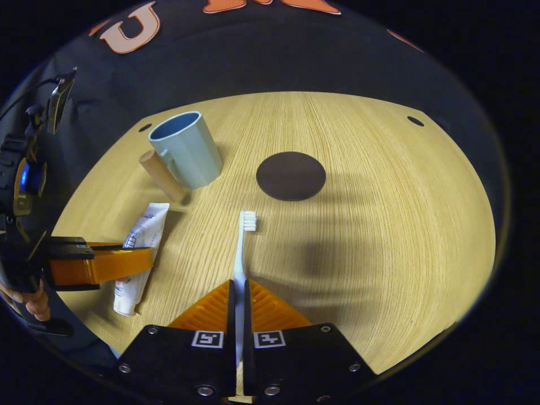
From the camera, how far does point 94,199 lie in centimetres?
27.3

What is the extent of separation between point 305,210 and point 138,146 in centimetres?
47.9

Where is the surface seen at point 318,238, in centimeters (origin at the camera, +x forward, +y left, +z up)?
(18.4, -5.3, -4.2)

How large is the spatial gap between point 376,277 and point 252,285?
0.423 ft

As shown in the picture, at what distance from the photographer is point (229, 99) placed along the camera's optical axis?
47.8 cm

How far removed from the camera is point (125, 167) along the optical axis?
12.88 inches

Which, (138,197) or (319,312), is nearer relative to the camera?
(319,312)

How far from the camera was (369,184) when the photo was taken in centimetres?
22.0

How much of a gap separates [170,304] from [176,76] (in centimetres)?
69.4

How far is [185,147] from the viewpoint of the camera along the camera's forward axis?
18.3 centimetres

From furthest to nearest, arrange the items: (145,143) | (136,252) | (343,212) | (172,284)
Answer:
1. (145,143)
2. (343,212)
3. (172,284)
4. (136,252)

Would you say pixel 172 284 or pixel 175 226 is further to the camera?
pixel 175 226

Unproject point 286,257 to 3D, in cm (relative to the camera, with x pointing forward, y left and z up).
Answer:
(17.4, -1.8, -6.2)

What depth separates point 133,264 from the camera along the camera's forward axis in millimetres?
127

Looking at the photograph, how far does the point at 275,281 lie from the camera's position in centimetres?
15.9

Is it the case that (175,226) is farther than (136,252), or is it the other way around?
(175,226)

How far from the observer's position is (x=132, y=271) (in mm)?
123

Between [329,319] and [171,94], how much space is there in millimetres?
773

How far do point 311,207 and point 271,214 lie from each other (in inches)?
1.86

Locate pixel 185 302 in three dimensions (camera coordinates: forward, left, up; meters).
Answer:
(0.147, 0.084, -0.121)

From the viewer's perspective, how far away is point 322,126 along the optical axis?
31.4cm

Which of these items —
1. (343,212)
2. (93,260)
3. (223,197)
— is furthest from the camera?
(223,197)

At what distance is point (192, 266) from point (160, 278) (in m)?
0.047
